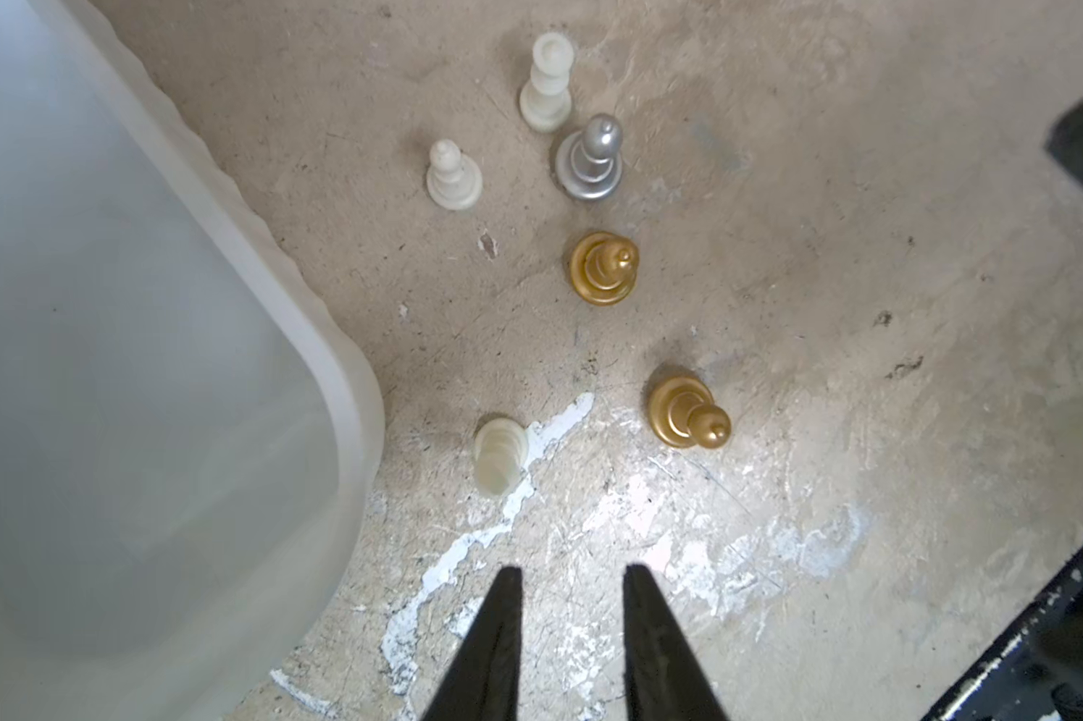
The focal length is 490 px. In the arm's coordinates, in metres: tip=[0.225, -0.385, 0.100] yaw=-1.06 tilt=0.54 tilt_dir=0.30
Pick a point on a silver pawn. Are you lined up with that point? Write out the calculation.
Silver pawn: at (590, 150)
Going straight down, the gripper lands at: (550, 477)
Error right in the picture ~ 0.011 m
Error up in the picture ~ 0.104 m
Picture right, in the arm's axes = (cos(yaw), sin(yaw)) = (cos(-1.06), sin(-1.06)) = (0.489, -0.872)
Picture up, in the arm's axes = (-sin(yaw), cos(yaw)) = (0.872, 0.489)
Move = error right * picture right + error up * picture up = 0.011 * (0.489, -0.872) + 0.104 * (0.872, 0.489) = (0.096, 0.041) m
Target = tip + move = (0.225, -0.385) + (0.096, 0.041) = (0.321, -0.344) m
Length of the move = sqrt(0.096**2 + 0.041**2) = 0.104 m
Lined up (within 0.02 m)? 0.104 >= 0.02, so no
